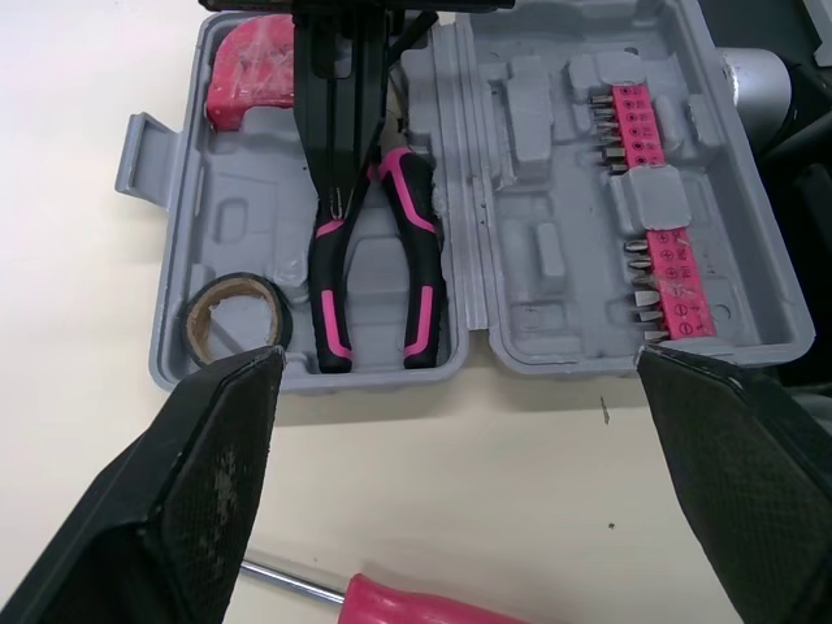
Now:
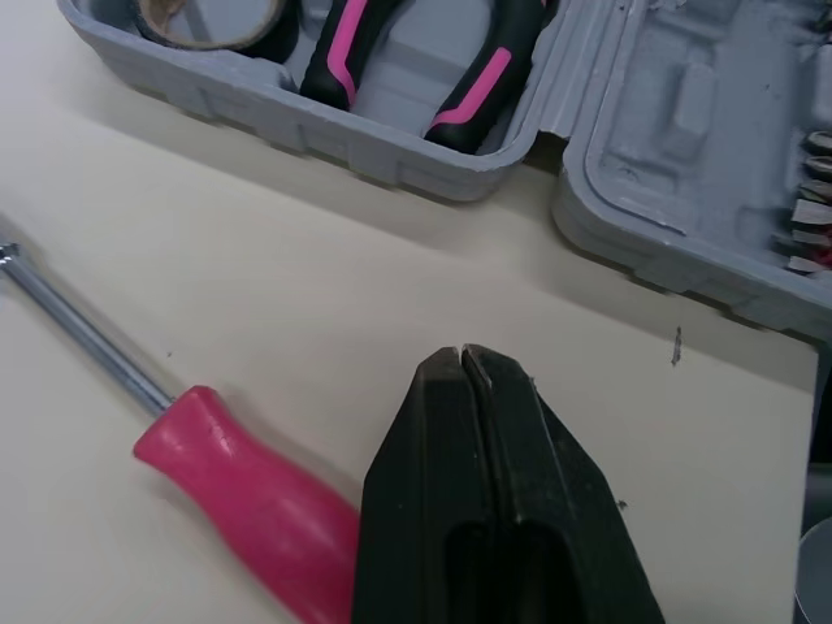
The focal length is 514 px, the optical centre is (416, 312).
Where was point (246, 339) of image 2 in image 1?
[359, 529]
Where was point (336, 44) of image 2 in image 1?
[329, 334]
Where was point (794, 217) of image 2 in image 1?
[637, 303]
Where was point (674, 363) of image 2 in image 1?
[606, 422]
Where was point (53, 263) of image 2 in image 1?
hidden
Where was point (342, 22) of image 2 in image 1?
[323, 313]
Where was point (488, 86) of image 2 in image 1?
[426, 312]
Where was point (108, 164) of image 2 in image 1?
hidden
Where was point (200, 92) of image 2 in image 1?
hidden
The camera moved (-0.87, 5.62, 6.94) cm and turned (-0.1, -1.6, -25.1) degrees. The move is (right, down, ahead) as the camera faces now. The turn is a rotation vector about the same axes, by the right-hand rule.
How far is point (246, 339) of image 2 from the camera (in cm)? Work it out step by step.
Match in image 1: (359, 529)
Lens distortion: small
Corrected for the turn = (359, 529) rotated by (0.1, 1.6, 25.1) degrees = (287, 486)
Disparity in y = 486 - 339 = 147 px
Pixels from centre = 486 - 312 = 174 px
Depth = (focal length × move down - pixels from centre × move ahead) / disparity = (514 × 5.62 - 174 × 6.94) / 147 = (2888.68 - 1207.56) / 147 = 1681.12 / 147 = 11.4 cm
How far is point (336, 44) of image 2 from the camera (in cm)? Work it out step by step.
Match in image 1: (329, 334)
Lens distortion: small
Corrected for the turn = (329, 334) rotated by (0.1, 1.6, 25.1) degrees = (342, 297)
Disparity in y = 297 - 44 = 253 px
Pixels from centre = 297 - 312 = -15 px
Depth = (focal length × move down - pixels from centre × move ahead) / disparity = (514 × 5.62 - (-15) × 6.94) / 253 = (2888.68 - (-104.1)) / 253 = 2992.78 / 253 = 11.8 cm
